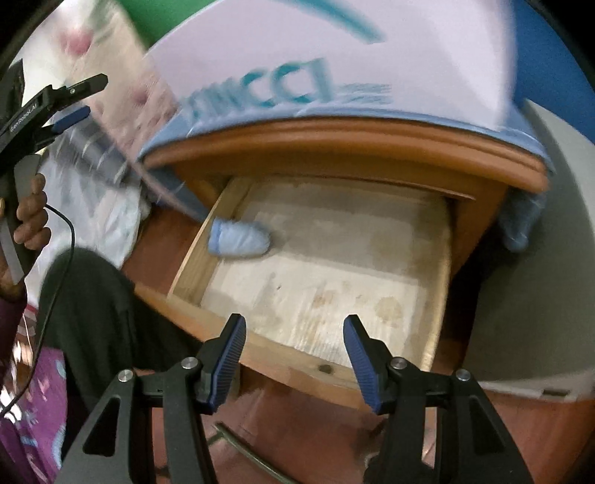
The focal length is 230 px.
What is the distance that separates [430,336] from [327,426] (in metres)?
0.409

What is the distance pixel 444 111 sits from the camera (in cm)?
10.2

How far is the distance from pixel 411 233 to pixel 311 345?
0.719ft

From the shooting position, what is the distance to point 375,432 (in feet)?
1.291

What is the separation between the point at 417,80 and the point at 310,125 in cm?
8.4

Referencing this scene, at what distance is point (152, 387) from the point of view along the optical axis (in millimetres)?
64

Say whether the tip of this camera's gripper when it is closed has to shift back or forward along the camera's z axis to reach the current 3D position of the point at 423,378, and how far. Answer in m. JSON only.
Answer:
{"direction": "back", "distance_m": 0.064}

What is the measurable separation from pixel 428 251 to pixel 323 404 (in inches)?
16.34

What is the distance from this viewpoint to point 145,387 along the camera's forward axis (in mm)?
63

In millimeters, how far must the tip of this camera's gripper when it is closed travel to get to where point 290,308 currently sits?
199

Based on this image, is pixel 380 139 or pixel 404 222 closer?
pixel 380 139

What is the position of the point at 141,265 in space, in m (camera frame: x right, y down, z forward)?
(-0.711, 0.040, 0.904)

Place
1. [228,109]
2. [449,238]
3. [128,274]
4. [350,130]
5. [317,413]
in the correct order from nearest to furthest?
[350,130] → [228,109] → [449,238] → [317,413] → [128,274]

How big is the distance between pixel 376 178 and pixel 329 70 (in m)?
0.110

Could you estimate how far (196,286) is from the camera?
366 millimetres

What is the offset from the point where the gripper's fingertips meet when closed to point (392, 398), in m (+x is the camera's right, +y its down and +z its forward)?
(0.032, 0.011, -0.068)

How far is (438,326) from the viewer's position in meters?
0.191

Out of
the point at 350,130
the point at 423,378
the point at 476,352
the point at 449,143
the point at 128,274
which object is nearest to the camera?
the point at 423,378

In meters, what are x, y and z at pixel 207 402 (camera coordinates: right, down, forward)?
(-0.030, 0.050, 0.063)

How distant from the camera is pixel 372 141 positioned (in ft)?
0.441

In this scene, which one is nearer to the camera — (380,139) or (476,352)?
(380,139)

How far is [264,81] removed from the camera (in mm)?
137

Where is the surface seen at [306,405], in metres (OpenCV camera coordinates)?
(0.033, 0.359, 0.470)

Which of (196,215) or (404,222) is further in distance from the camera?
(196,215)

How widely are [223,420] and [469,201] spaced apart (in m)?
0.708

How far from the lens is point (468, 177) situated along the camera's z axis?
0.473ft

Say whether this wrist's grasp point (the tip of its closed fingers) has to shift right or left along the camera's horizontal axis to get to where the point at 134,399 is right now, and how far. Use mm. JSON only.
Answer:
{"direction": "left", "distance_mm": 57}
